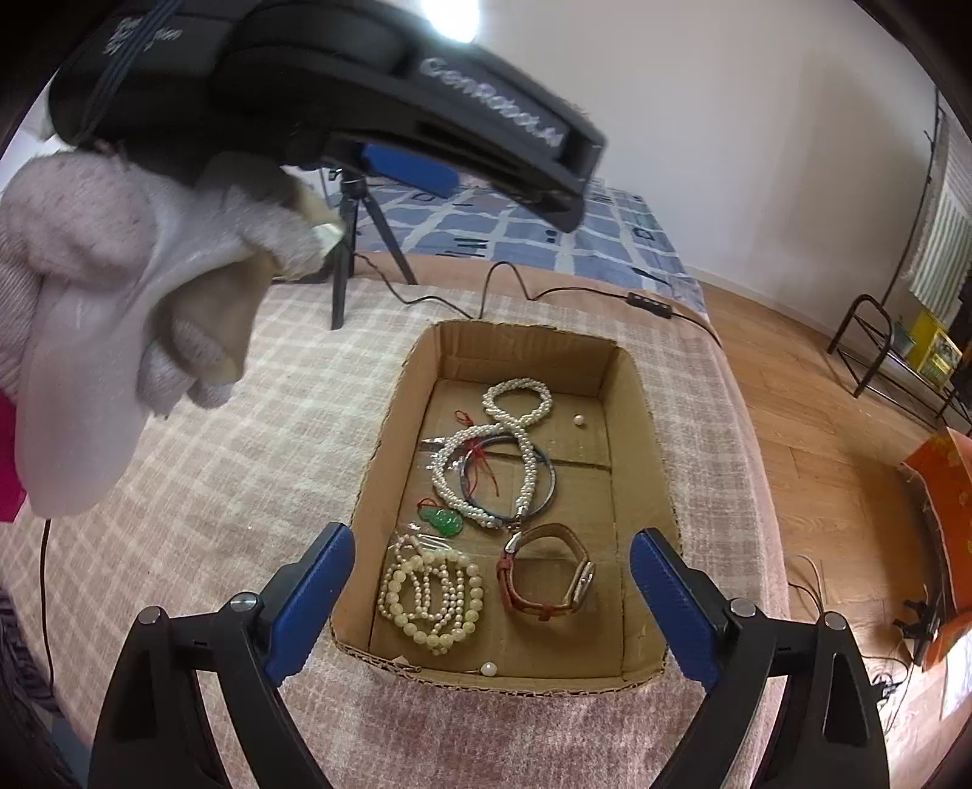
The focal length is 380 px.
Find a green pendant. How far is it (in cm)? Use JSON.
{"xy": [447, 521], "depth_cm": 24.6}
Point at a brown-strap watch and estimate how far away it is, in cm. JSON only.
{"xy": [578, 587], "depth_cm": 19.4}
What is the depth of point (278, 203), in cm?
7.4
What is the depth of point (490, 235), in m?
0.679
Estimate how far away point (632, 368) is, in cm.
28.4
